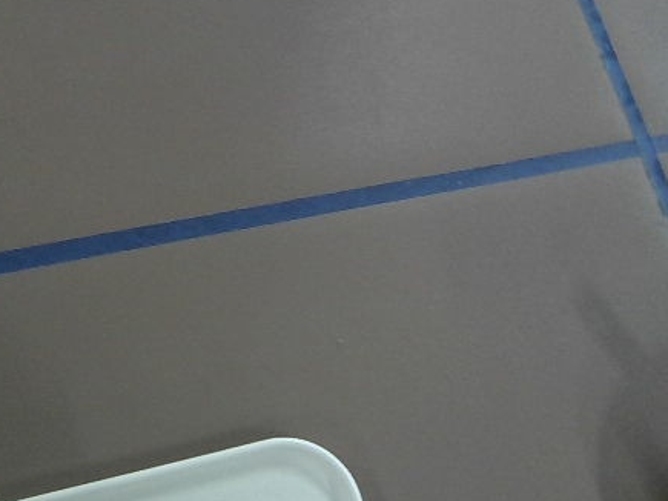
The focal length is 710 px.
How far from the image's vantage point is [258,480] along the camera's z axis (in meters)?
0.303

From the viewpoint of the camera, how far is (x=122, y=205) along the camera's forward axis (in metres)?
0.324

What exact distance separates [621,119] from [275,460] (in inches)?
10.31

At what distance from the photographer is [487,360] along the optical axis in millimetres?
344

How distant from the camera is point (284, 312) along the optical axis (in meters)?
0.328

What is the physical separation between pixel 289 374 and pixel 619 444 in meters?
0.163

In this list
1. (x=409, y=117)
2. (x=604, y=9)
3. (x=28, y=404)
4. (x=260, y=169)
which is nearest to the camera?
(x=28, y=404)

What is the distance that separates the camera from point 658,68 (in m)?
0.416

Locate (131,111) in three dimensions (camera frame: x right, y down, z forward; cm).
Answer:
(-9.7, -6.6, 33.8)

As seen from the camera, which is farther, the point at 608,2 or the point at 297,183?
the point at 608,2

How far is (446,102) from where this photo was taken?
37.8 centimetres

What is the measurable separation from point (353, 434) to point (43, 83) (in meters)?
0.217

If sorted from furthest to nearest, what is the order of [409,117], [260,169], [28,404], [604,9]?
[604,9]
[409,117]
[260,169]
[28,404]

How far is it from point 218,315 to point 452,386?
11.4cm

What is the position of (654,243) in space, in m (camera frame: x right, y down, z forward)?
(0.168, -0.004, 0.383)

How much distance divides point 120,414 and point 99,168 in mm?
112

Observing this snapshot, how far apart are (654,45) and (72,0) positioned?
0.320 m

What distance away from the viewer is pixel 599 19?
0.416m

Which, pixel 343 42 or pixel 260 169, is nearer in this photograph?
pixel 260 169

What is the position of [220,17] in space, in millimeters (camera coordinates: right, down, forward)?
(-58, -118, 362)

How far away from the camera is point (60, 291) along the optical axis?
0.308m

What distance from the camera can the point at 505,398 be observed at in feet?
1.119
